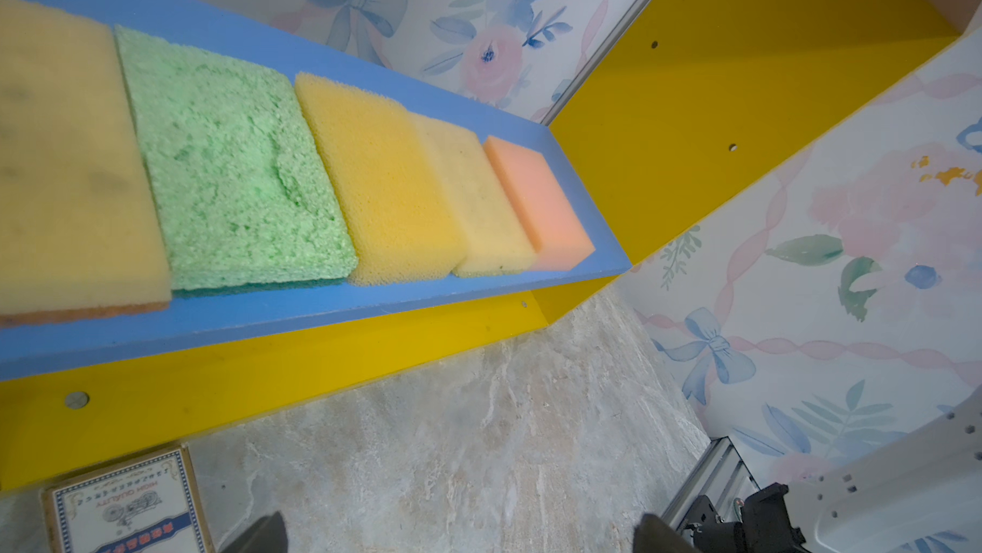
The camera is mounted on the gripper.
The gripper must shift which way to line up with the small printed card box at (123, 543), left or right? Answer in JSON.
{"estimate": "left"}
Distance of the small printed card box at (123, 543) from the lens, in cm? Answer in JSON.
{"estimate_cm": 18.6}
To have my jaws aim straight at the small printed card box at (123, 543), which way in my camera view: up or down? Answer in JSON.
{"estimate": "down"}
